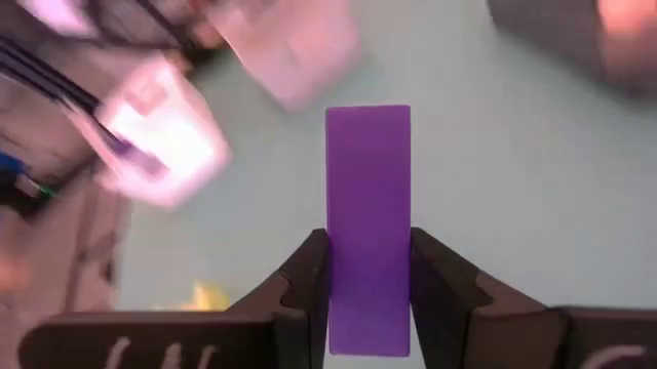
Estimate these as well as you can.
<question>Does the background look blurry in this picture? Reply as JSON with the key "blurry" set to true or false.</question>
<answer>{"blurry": true}</answer>
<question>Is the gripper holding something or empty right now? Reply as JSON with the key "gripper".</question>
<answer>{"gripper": "holding something"}</answer>
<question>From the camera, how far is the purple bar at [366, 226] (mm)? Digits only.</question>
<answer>95</answer>
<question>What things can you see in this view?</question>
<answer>I can see a purple rectangular block between two dark gripper fingers, with a pale surface, whitish-pink box-like shapes, a dark object and a small yellow patch blurred behind it.</answer>
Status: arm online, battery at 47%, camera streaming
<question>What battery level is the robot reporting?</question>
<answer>47%</answer>
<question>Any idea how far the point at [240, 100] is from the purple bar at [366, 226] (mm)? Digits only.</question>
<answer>409</answer>
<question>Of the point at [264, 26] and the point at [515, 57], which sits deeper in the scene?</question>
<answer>point at [264, 26]</answer>
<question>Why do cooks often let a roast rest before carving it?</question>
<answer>To help it keep its juices</answer>
